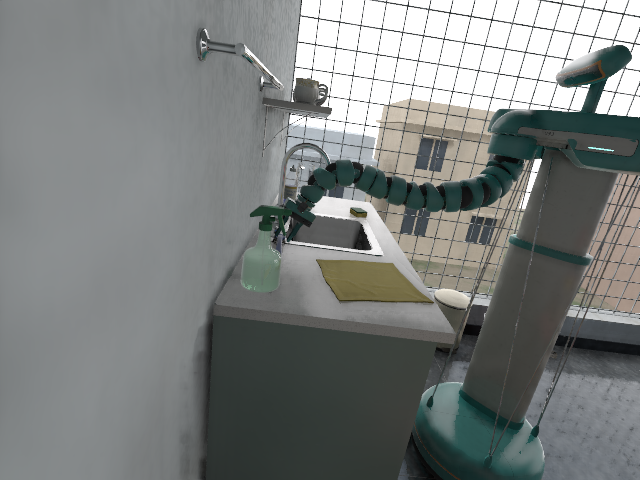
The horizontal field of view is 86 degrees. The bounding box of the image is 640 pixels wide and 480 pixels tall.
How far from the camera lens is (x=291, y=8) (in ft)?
5.391

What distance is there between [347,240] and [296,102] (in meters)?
0.809

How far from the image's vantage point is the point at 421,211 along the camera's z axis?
1309.6 cm

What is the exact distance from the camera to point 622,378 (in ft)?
7.769

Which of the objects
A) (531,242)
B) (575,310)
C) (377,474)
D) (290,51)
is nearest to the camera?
(377,474)

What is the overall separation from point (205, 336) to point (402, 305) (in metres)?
0.523

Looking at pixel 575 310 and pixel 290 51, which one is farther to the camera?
pixel 575 310

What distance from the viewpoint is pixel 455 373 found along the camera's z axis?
216.4 cm

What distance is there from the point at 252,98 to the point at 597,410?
99.33 inches

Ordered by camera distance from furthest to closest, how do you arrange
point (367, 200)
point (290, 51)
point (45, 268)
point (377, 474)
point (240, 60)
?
point (367, 200), point (290, 51), point (377, 474), point (240, 60), point (45, 268)

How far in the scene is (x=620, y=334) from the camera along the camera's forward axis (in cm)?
264.1

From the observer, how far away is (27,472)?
0.287 m

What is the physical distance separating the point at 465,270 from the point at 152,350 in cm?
1417.1

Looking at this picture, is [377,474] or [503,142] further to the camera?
[503,142]

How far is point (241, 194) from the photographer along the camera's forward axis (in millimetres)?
1032

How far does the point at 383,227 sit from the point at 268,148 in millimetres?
676

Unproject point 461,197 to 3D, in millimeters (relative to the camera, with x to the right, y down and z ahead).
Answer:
(467, -140, 1138)

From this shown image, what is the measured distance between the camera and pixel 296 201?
1145 mm

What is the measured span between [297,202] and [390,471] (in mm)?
857

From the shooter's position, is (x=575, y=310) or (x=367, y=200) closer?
(x=575, y=310)

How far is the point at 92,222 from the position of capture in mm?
330

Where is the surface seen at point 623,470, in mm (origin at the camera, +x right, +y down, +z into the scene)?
(1450, 1101, 1647)

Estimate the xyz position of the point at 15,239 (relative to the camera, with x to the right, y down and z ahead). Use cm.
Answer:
(-21.6, 0.0, 24.4)
